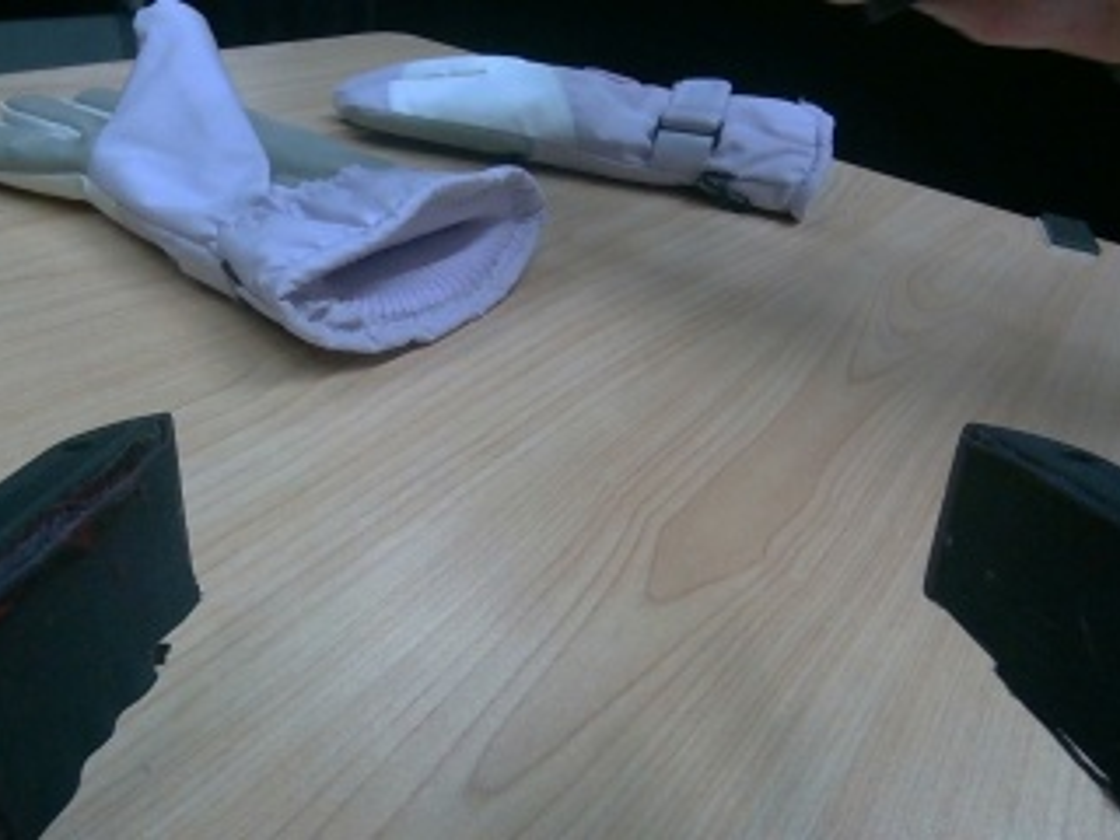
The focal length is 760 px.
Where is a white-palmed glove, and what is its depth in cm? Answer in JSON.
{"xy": [740, 148], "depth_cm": 35.4}
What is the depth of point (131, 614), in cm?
7.7
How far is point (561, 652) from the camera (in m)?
0.15
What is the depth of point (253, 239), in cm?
22.4
